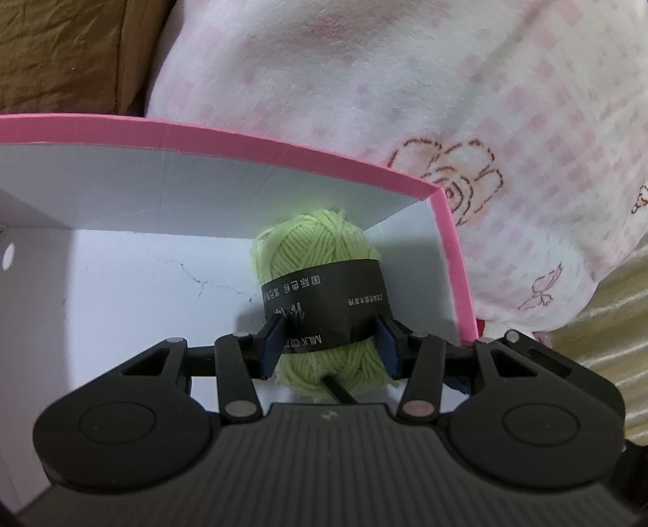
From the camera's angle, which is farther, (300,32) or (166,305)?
(166,305)

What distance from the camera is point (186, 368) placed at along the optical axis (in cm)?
8.3

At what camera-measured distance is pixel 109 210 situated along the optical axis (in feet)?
0.42

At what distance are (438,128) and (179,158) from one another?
0.13 meters

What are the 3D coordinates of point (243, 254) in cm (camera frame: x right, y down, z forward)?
(-5.7, 0.3, 19.9)

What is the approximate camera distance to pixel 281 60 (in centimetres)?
11.3

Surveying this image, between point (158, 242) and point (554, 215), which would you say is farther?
point (554, 215)

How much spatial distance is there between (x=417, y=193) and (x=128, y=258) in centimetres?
17.8

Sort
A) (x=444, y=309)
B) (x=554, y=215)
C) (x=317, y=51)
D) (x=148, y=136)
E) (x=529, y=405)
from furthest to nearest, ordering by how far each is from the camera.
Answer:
(x=554, y=215)
(x=444, y=309)
(x=317, y=51)
(x=148, y=136)
(x=529, y=405)

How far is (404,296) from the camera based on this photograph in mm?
187

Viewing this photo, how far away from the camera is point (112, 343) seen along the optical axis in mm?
137

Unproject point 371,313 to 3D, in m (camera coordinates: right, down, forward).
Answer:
(0.020, 0.029, 0.136)

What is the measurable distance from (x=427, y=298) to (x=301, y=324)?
3.16 inches

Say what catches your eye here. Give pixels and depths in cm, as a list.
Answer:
- pink-and-white checked blanket [446, 101]: 13.8 cm
- light green yarn ball [320, 243]: 14.5 cm

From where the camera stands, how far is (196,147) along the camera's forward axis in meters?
0.10

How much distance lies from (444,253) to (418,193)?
0.122 feet

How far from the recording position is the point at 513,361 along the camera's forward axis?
0.245 feet

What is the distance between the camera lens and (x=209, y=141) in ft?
0.32
